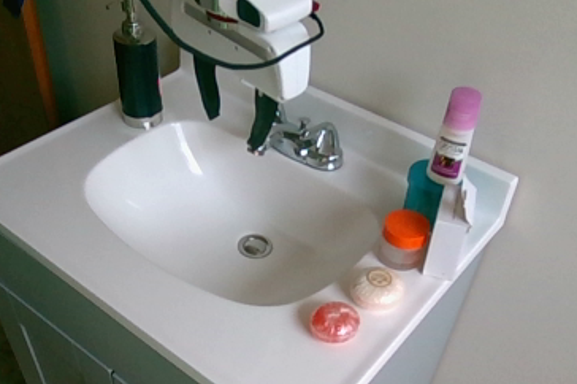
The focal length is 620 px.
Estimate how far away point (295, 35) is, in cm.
61.3
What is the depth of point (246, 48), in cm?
65.1
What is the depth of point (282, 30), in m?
0.607
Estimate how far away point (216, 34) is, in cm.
67.5
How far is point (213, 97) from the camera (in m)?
0.771
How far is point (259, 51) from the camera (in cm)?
64.2
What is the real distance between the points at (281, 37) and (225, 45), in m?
0.091
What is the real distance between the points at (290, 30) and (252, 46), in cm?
5.2
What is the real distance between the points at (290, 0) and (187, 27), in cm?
15.8
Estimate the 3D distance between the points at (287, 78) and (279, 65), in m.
0.015
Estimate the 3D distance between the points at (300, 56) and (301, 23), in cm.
3.2
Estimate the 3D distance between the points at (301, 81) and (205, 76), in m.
0.151
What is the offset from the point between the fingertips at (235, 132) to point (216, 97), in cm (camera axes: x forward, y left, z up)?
0.0, 2.4, 4.3
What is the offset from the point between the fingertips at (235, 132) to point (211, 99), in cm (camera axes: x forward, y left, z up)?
-0.4, 2.9, 4.0
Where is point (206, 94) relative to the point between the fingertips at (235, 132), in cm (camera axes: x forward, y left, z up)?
-1.5, 3.4, 4.3
